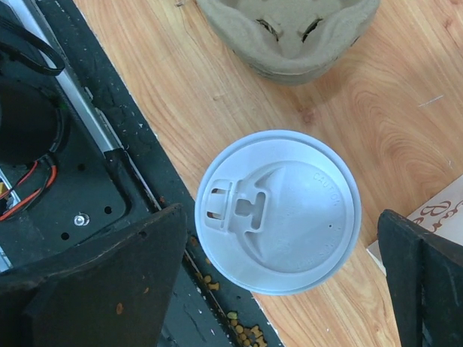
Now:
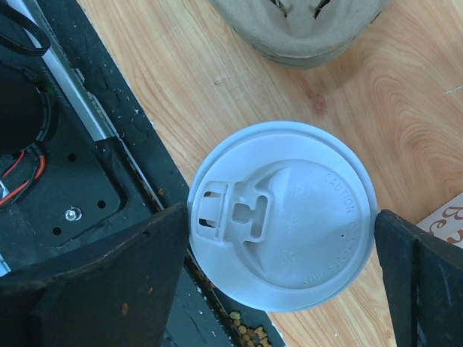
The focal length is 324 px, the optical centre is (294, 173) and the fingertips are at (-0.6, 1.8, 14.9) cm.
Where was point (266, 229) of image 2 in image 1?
[265, 221]
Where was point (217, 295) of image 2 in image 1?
[215, 296]
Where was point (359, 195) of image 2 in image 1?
[343, 191]
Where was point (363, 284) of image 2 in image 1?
[351, 280]
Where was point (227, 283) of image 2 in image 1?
[230, 268]
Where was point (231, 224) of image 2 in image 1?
[234, 217]
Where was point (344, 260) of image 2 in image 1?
[332, 247]
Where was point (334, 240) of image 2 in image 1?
[323, 230]
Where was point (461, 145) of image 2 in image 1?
[434, 151]
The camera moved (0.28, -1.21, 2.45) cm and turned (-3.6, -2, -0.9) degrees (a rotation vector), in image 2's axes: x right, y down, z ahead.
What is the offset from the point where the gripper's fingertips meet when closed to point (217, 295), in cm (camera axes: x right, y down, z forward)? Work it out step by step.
Match in image 1: (215, 296)
Lens distortion: small
Corrected for the turn = (215, 296) rotated by (3.6, 2, 0.9) degrees = (227, 271)
Parallax in y = 271 - 295 = -24 px
Pixels from centre = 271 - 173 = 98 px
Depth = (focal length * move down - pixels from centre * move ahead) / parallax = (324 * (-1.21) - 98 * 2.45) / (-24) = (-392.04 - 240.1) / (-24) = -632.14 / (-24) = 26.3 cm
Right of the camera = (x - centre x) * depth / focal length = (217 - 294) * 26.3 / 324 = -6.3 cm
Down from the camera = (y - centre y) * depth / focal length = (295 - 173) * 26.3 / 324 = 9.9 cm
From the fingertips = (right, down, depth) - fingertips = (-6.3, 9.9, 26.3) - (-0.6, 1.8, 14.9) = (-5.7, 8.1, 11.4) cm
Between the fingers? no
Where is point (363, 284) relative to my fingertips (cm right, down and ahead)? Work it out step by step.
Match in image 1: (351, 280)
Lens distortion: small
Corrected for the turn = (351, 280) rotated by (3.6, 2, 0.9) degrees = (360, 259)
Parallax in y = 259 - 284 = -25 px
Pixels from centre = 259 - 173 = 86 px
Depth = (focal length * move down - pixels from centre * move ahead) / parallax = (324 * (-1.21) - 86 * 2.45) / (-25) = (-392.04 - 210.7) / (-25) = -602.74 / (-25) = 24.1 cm
Right of the camera = (x - centre x) * depth / focal length = (363 - 294) * 24.1 / 324 = 5.1 cm
Down from the camera = (y - centre y) * depth / focal length = (284 - 173) * 24.1 / 324 = 8.3 cm
From the fingertips = (right, down, depth) - fingertips = (5.1, 8.3, 24.1) - (-0.6, 1.8, 14.9) = (5.7, 6.5, 9.2) cm
Between the fingers? no
